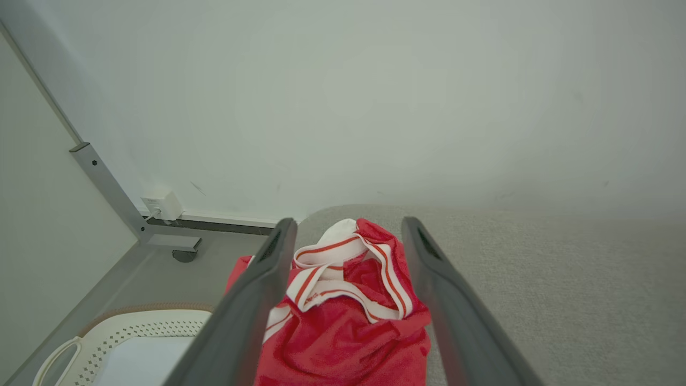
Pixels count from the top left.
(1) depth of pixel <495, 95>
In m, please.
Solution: 0.459
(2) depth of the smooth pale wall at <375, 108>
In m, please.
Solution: 0.536
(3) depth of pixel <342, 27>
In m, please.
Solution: 0.464
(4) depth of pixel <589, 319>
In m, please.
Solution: 0.206
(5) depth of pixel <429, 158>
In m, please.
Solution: 0.571
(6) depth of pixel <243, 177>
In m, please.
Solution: 0.676
